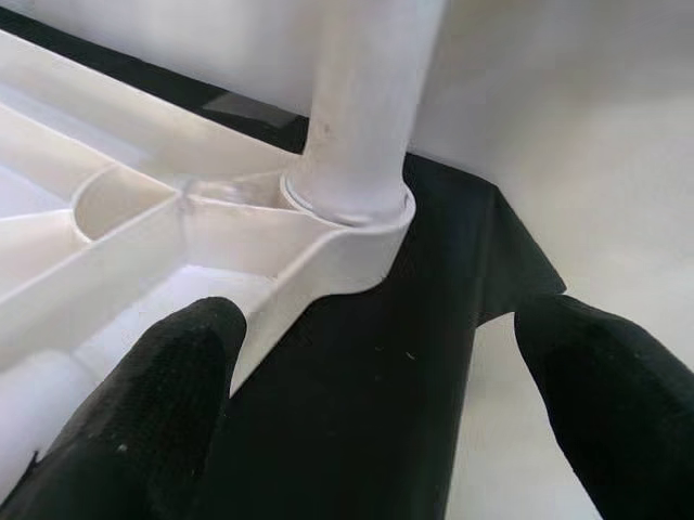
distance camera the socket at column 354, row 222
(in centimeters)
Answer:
20.5 centimeters
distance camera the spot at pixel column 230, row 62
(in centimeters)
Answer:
42.4 centimeters
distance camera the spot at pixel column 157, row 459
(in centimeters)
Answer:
6.1 centimeters
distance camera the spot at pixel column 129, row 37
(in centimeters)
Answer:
45.7 centimeters
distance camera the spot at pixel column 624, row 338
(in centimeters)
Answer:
7.0 centimeters
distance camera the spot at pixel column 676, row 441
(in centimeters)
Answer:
6.1 centimeters
